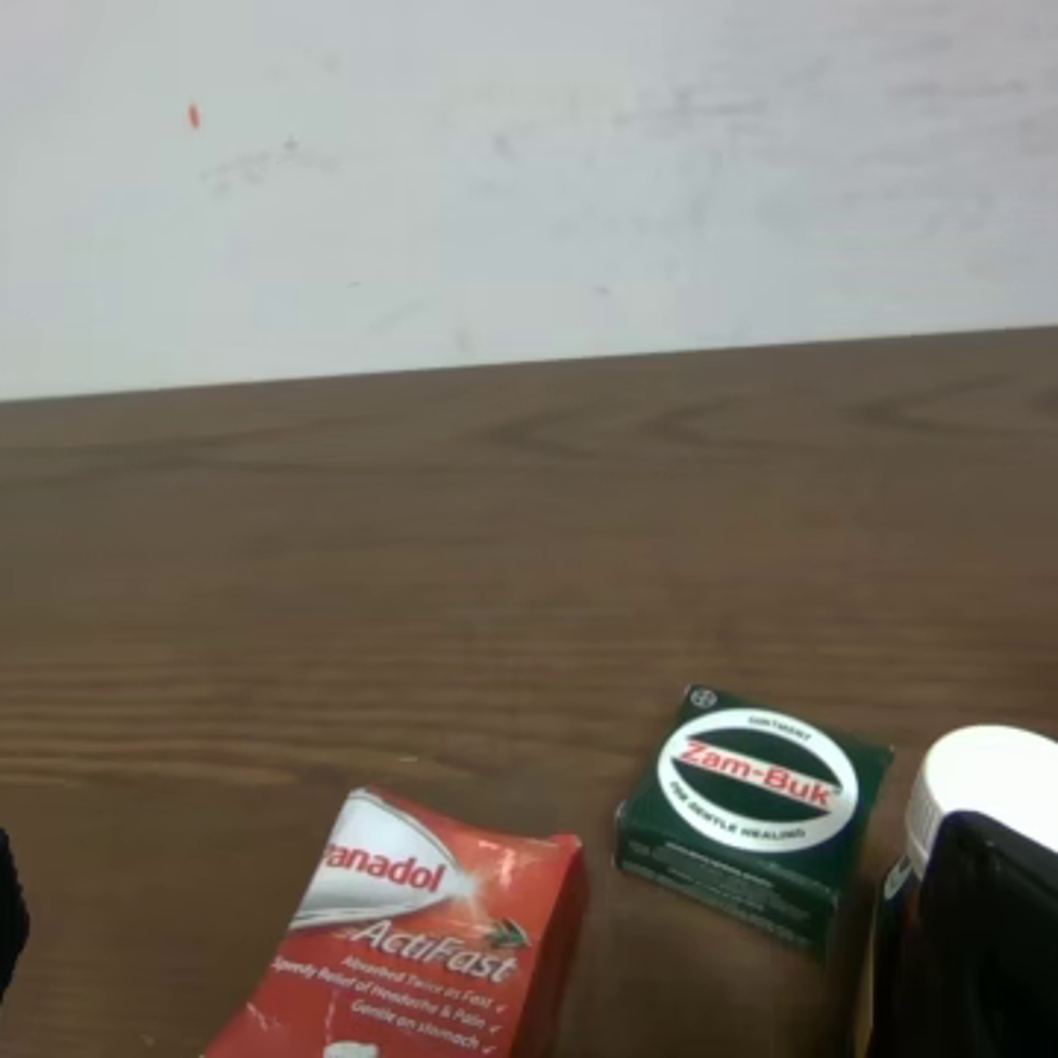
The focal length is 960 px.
If paper is unrolled rightward across the image from beyond both, which of the white cap at pixel 1000,774 or the red Panadol packet at pixel 424,953 vanishes under it second? The white cap.
If a sheet slid horizontally across the camera's lens and covered the red Panadol packet at pixel 424,953 before the white cap at pixel 1000,774, which side did it come in from, right or left? Left.
